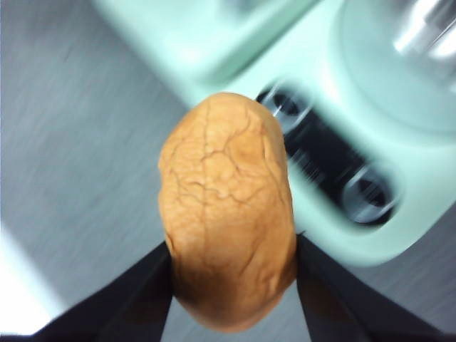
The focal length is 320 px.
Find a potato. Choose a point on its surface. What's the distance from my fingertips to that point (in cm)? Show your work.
Where the fingertips would meet: at (236, 247), depth ≈ 12.3 cm
Potato: at (227, 213), depth ≈ 9.7 cm
Ahead = object depth - fingertip depth = 9.7 - 12.3 = -2.6 cm
Right of the fingertips ≈ -0.3 cm
Down from the fingertips ≈ -1.6 cm
Distance = √(ahead² + right² + down²) = √((-2.6)² + (-0.3)² + (-1.6)²) = 3.1 cm
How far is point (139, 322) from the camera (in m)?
0.085
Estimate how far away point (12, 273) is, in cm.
29.7
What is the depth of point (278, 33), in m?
0.262
